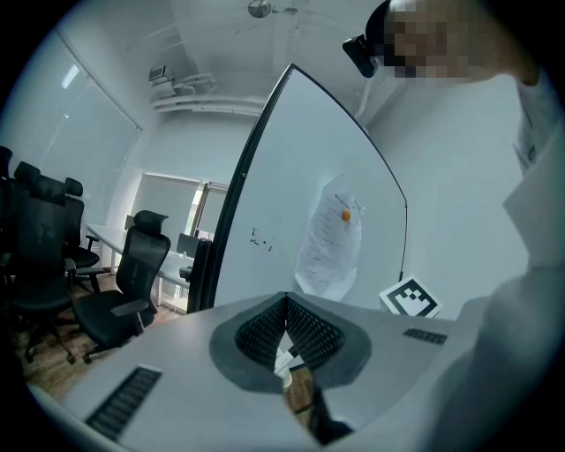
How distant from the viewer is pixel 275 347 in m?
0.084

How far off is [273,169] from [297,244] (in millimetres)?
153

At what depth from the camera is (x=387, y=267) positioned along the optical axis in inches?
22.33

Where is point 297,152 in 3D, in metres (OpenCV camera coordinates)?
(0.030, -0.159, 0.262)

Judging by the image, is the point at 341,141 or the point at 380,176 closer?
the point at 341,141

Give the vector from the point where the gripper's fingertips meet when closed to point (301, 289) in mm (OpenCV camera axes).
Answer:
(30, 79, 154)

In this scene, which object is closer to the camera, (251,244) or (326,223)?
(251,244)

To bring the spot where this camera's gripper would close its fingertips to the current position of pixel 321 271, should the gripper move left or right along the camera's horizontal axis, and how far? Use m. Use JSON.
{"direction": "right", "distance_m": 0.083}

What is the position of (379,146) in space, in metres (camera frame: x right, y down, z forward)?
(1.427, -1.188, 1.552)

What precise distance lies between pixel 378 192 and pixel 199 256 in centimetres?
64.3

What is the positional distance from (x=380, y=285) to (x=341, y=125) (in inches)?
27.58

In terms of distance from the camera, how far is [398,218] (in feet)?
2.204

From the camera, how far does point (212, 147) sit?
5.317 ft

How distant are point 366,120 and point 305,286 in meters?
2.620

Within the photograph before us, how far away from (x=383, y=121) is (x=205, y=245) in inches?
106.10

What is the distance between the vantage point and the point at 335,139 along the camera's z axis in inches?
13.24

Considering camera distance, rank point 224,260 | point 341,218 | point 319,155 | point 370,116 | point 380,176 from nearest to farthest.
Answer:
point 224,260 → point 319,155 → point 341,218 → point 380,176 → point 370,116

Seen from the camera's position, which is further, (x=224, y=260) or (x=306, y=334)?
(x=224, y=260)

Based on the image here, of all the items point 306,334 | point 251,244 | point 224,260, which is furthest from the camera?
point 251,244

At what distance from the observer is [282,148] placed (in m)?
0.244

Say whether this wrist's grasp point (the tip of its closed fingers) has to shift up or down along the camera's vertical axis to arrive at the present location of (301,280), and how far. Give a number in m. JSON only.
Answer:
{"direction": "down", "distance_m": 0.057}

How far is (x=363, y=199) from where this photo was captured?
0.407 metres

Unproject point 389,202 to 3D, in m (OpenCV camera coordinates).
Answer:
(0.548, -0.123, 0.573)

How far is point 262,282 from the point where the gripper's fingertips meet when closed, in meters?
0.128

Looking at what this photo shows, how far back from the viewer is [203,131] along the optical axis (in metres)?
1.609

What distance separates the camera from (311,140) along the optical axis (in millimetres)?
285

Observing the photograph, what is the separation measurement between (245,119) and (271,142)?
2.086m
